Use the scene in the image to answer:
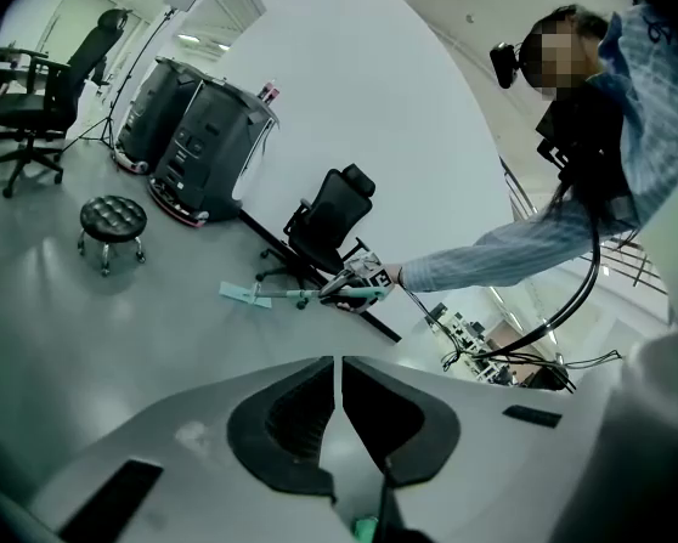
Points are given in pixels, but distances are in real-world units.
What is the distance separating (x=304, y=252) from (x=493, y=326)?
7.03 metres

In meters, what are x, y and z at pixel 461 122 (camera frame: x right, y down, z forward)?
(1.181, -1.419, 1.275)

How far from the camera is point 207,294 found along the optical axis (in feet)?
2.83

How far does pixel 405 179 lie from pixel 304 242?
1.10 metres

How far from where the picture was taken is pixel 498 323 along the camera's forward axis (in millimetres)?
4929

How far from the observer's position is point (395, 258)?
180.5 centimetres

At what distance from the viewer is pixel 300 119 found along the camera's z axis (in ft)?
4.40

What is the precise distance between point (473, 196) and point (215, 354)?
7.707 ft

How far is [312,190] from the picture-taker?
161.1 cm

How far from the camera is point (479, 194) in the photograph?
1.52 meters

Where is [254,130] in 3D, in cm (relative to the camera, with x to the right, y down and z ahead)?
(-60.1, -101.9, 104.9)

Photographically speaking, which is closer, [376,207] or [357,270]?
[357,270]

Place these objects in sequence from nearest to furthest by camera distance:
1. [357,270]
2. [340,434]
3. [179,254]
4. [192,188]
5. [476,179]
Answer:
1. [357,270]
2. [340,434]
3. [179,254]
4. [192,188]
5. [476,179]

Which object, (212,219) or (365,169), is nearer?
(212,219)

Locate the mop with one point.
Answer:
(249,294)

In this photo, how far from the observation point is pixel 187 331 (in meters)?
0.65

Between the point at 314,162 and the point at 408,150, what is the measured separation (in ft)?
2.85

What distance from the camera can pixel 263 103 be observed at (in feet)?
3.10
